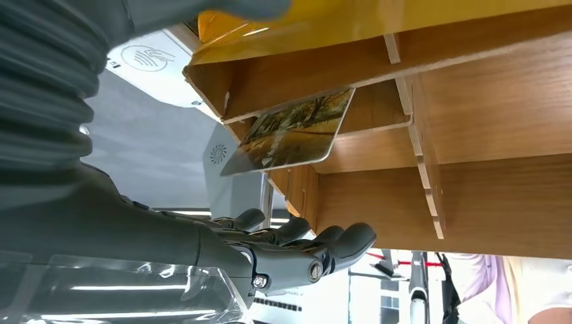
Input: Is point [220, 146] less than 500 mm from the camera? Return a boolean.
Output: False
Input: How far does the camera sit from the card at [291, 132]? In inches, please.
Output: The camera is 4.8 in from the card at [291, 132].
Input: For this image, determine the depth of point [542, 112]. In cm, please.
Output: 15.3 cm.
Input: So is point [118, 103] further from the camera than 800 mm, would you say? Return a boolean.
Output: True
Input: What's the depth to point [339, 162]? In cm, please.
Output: Depth: 23.3 cm.
